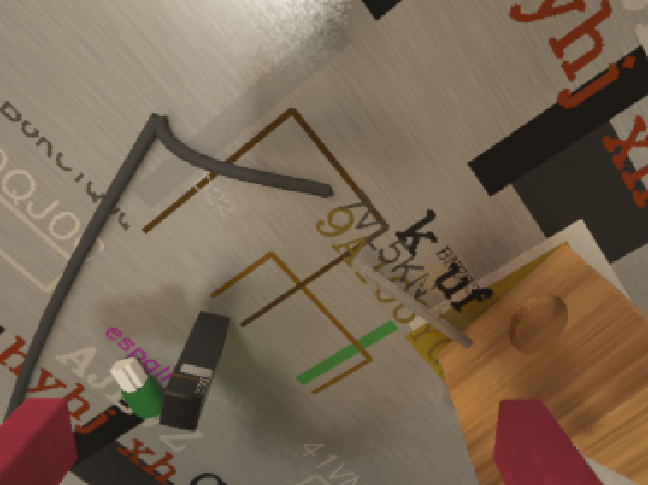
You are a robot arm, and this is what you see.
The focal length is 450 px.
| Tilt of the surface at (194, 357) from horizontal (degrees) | 90 degrees |
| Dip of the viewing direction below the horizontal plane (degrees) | 63 degrees |
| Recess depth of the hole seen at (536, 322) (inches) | 0.2 in |
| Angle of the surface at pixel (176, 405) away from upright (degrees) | 89 degrees |
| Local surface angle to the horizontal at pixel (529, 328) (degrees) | 90 degrees |
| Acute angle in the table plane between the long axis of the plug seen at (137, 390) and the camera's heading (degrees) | 20 degrees |
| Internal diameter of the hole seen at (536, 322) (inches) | 1.1 in |
